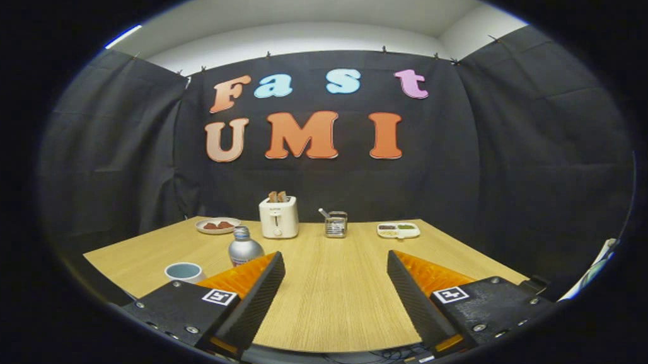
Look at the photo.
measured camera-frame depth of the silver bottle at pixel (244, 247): 39.1 centimeters
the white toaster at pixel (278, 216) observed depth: 76.5 centimeters
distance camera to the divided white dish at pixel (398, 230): 73.6 centimeters
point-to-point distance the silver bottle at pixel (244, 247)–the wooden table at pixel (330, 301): 22.3 centimeters
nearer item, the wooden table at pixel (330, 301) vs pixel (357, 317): pixel (357, 317)
